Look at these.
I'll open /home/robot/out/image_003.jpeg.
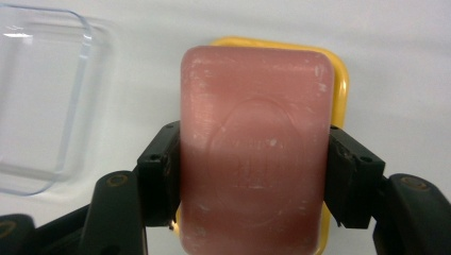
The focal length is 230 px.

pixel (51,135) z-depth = 18.8 centimetres
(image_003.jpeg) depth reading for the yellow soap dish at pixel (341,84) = 13.7 centimetres
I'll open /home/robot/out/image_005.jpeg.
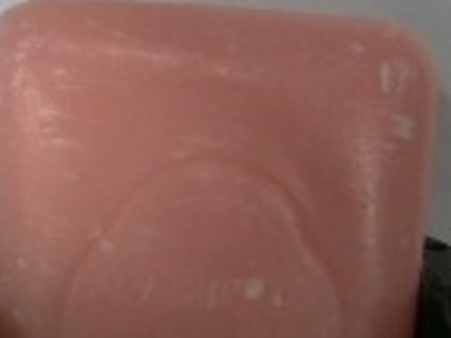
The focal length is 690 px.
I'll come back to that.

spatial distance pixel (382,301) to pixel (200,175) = 2.3 centimetres
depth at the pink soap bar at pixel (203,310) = 6.8 centimetres
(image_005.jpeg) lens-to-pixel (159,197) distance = 6.8 centimetres
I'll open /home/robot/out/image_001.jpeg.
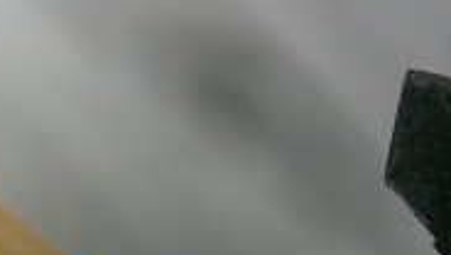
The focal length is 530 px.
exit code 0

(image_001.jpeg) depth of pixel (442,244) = 9.4 centimetres
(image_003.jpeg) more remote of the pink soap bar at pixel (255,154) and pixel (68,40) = pixel (68,40)
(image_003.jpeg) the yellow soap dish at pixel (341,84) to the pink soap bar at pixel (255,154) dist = 9.8 centimetres
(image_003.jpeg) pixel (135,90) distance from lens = 18.5 centimetres
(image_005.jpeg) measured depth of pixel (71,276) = 6.7 centimetres
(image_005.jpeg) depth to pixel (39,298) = 6.7 centimetres
